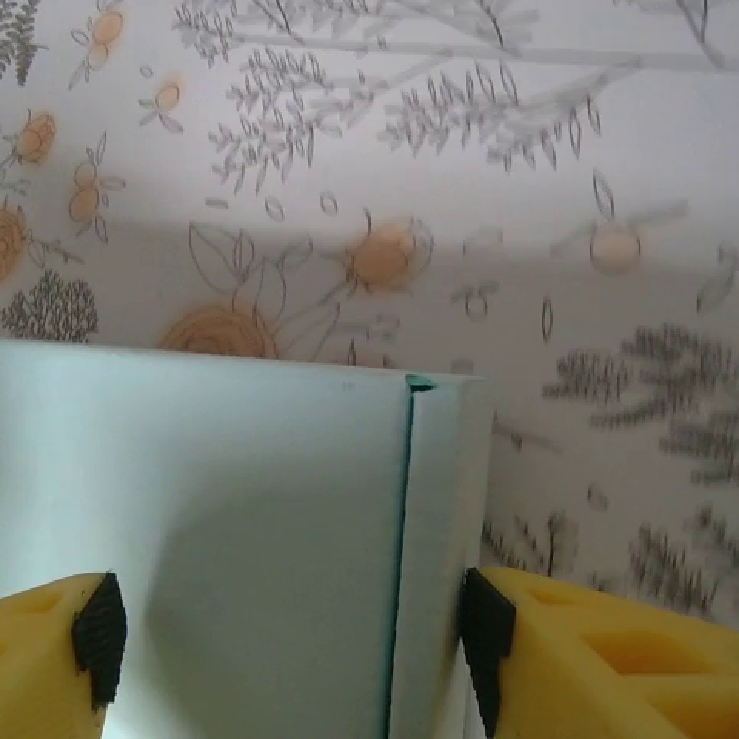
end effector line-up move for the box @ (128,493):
2.8 centimeters to the left; 1.0 centimeters up.
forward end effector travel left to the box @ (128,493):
1.4 centimeters.
